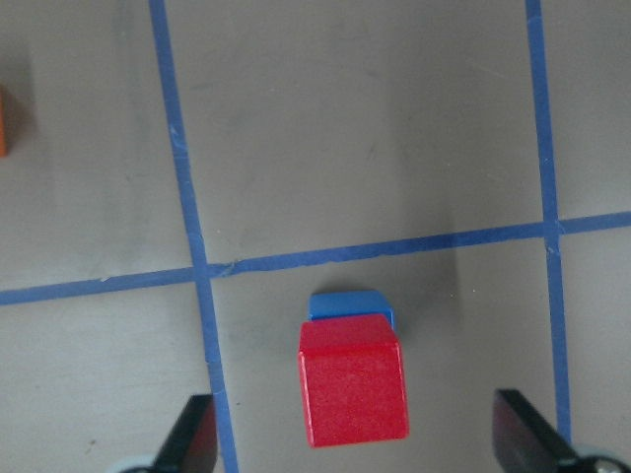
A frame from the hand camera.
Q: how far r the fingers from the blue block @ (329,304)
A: 121 millimeters.
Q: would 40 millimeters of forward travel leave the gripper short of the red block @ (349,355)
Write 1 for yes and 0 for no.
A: 1
